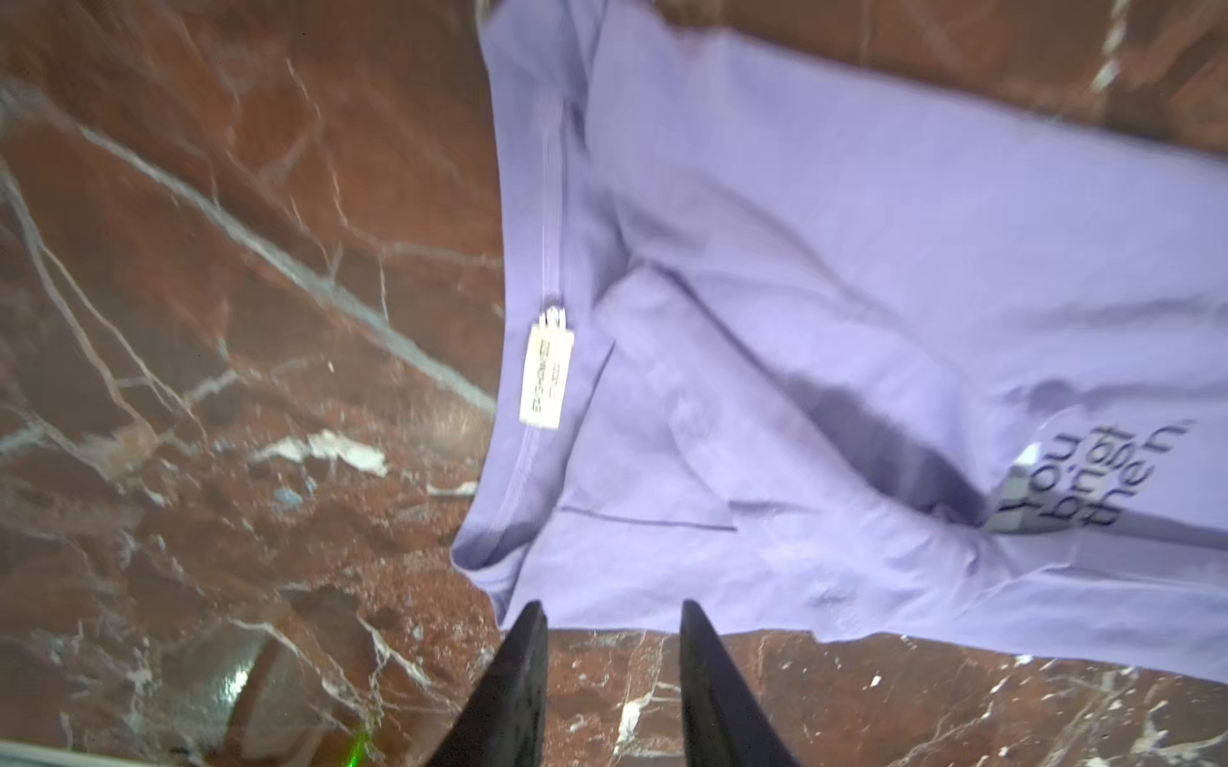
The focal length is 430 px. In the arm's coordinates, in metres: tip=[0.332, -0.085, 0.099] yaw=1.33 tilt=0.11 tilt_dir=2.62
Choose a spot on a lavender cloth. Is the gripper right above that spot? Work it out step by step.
Lavender cloth: at (876, 280)
Going straight down, the gripper lands at: (600, 439)
Error right in the picture ≈ 0.103 m
Error up in the picture ≈ 0.058 m
Picture right, in the arm's axes = (cos(yaw), sin(yaw)) = (cos(1.33), sin(1.33)) = (0.238, 0.971)
Picture up, in the arm's axes = (-sin(yaw), cos(yaw)) = (-0.971, 0.238)
Move = error right × picture right + error up × picture up = 0.103 × (0.238, 0.971) + 0.058 × (-0.971, 0.238) = (-0.032, 0.114) m
Goal = tip + move = (0.332, -0.085) + (-0.032, 0.114) = (0.300, 0.029) m
Length of the move = √((-0.032)² + 0.114²) = 0.118 m
Lined up (within 0.02 m)? 0.118 ≥ 0.02, so no
